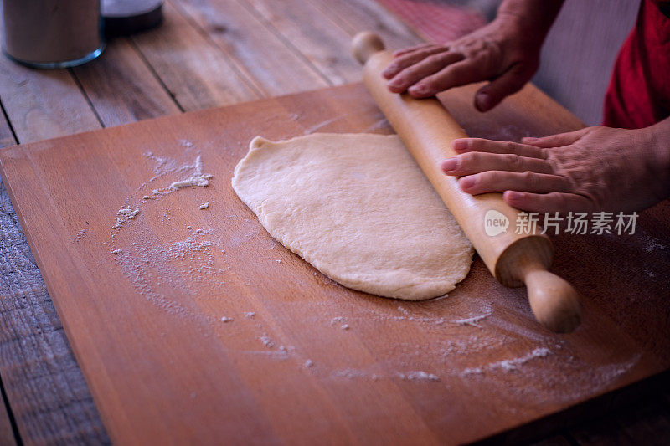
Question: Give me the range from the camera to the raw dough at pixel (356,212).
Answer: About 91.2 cm.

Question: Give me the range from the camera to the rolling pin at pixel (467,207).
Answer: About 86.4 cm.

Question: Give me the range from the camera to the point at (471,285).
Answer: About 86.6 cm.

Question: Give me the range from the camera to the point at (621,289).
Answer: About 86.7 cm.

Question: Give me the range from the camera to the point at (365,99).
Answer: About 111.7 cm.

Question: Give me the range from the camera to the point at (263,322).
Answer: About 81.5 cm.

